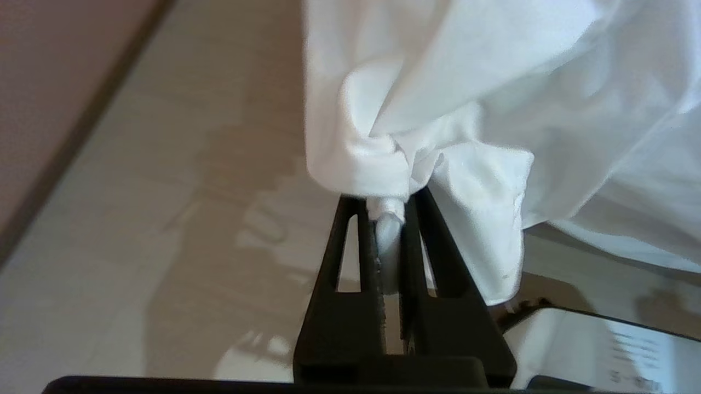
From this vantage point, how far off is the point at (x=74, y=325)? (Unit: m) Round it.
It's 0.70 m away.

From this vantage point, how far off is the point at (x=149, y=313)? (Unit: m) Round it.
It's 0.71 m away.

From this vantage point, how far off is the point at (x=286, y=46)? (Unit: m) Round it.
It's 0.88 m away.

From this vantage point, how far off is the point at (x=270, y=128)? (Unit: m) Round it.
It's 0.81 m away.

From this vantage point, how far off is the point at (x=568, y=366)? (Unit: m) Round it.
It's 0.49 m away.

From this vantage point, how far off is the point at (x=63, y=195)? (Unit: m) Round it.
It's 0.76 m away.

